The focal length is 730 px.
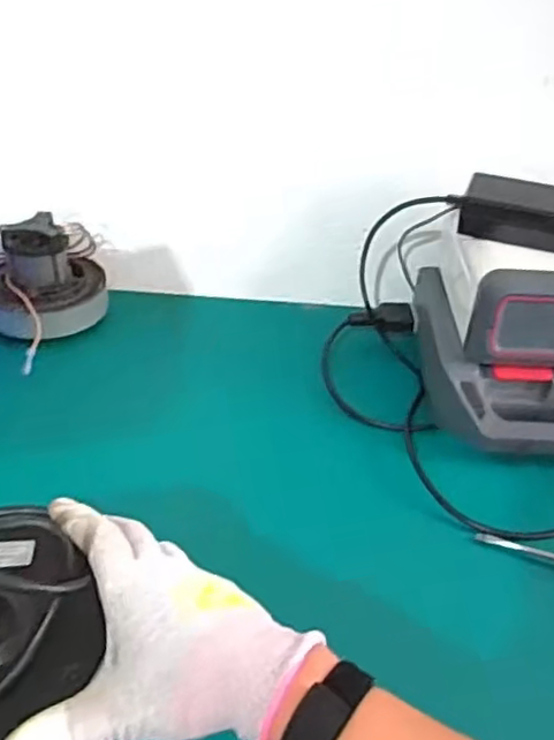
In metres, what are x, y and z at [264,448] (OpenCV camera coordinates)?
(-0.010, 0.071, 0.658)

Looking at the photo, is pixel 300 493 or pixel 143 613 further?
pixel 300 493

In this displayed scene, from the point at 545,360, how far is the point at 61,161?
57.4cm

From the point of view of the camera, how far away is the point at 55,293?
0.776m

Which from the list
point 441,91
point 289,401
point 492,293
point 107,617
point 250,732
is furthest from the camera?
point 441,91

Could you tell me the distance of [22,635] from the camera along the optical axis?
0.399 m

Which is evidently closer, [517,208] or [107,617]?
[107,617]

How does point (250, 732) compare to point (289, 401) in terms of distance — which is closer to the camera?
point (250, 732)

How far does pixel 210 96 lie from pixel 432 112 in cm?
30.2

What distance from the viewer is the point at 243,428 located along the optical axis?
2.205ft

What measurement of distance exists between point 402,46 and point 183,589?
2.665 feet

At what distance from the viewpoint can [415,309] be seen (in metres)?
0.799

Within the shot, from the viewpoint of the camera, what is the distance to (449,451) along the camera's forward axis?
0.684 m

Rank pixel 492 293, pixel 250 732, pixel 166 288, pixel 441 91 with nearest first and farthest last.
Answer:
pixel 250 732 → pixel 492 293 → pixel 166 288 → pixel 441 91

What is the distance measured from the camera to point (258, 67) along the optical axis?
0.918 meters

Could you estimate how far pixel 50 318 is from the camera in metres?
0.754

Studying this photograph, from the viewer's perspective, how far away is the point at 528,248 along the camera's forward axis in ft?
2.155

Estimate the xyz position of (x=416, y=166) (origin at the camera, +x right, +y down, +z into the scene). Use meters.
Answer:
(0.199, -0.288, 1.019)

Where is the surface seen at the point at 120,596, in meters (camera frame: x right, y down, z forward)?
(-0.082, 0.120, 0.393)

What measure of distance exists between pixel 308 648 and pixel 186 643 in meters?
0.062

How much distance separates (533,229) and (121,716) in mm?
522

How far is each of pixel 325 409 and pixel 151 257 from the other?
0.315m

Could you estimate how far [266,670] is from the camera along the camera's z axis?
353 mm
